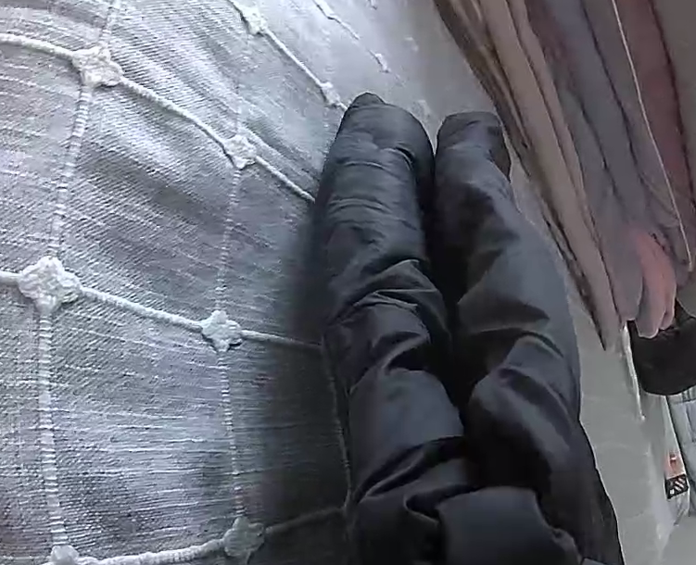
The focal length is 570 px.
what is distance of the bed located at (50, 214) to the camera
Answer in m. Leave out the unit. 0.131
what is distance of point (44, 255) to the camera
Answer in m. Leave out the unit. 0.126
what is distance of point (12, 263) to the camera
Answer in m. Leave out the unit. 0.118
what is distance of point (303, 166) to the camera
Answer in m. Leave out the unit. 0.236
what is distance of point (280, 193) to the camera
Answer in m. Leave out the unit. 0.217
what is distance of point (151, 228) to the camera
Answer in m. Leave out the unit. 0.159
